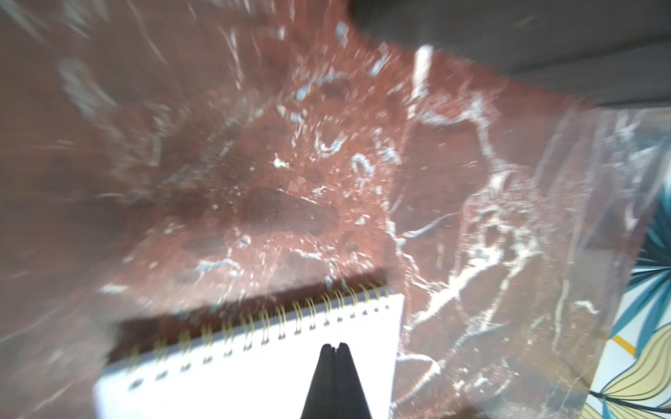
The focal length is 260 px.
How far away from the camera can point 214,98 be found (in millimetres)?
106

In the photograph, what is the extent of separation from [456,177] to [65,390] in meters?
0.233

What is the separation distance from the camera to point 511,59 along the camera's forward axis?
0.152m

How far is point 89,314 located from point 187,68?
98 millimetres

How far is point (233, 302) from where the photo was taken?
0.420 ft

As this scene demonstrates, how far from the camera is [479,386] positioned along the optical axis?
0.920 ft

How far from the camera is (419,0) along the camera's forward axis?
95mm

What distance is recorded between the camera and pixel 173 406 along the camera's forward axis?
10.9cm

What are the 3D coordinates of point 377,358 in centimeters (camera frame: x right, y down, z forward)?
(2.8, 9.3, 17.2)

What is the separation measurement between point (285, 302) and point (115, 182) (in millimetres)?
92

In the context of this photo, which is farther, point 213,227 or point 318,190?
point 318,190

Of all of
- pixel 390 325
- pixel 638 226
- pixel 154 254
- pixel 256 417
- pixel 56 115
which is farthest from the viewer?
pixel 638 226

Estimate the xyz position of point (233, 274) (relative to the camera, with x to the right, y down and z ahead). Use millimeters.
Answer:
(-49, 30, 125)

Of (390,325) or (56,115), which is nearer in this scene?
(56,115)

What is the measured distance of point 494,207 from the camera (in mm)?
222

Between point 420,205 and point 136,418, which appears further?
point 420,205

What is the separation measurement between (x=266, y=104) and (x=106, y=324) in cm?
10.8

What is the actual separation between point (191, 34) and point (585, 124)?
1.208 ft

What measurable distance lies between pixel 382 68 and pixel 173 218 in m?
0.125

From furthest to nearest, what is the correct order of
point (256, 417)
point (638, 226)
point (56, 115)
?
point (638, 226), point (256, 417), point (56, 115)

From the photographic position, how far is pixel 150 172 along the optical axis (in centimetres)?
10.1

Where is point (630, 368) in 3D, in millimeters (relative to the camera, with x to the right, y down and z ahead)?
(607, 306, 535)

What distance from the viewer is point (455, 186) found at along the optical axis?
7.54 inches
